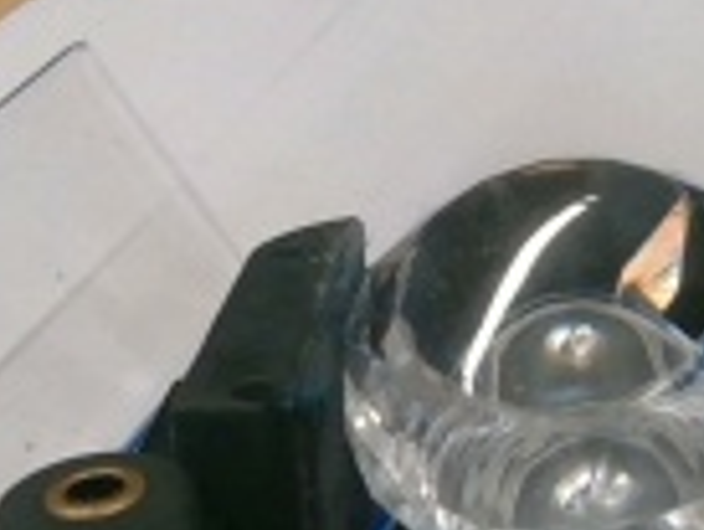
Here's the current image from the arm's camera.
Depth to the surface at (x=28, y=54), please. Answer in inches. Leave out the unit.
19.5
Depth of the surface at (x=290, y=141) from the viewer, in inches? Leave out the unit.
16.2
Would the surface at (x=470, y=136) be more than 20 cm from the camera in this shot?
yes
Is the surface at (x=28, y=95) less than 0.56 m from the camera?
yes
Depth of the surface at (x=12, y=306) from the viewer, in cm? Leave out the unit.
28.5
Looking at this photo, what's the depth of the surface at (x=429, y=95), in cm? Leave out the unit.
41.8
